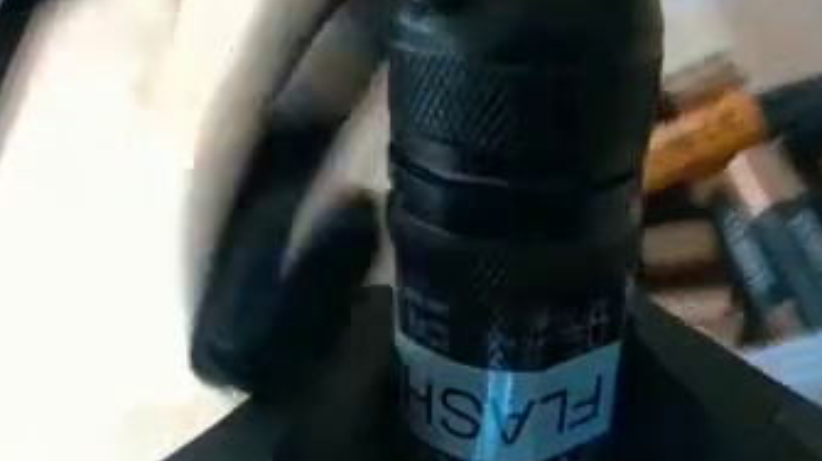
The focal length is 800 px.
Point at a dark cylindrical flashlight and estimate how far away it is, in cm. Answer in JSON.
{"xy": [523, 42], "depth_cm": 6.8}
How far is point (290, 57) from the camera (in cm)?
10.3
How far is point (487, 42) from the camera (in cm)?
6.9
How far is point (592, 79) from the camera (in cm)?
7.0
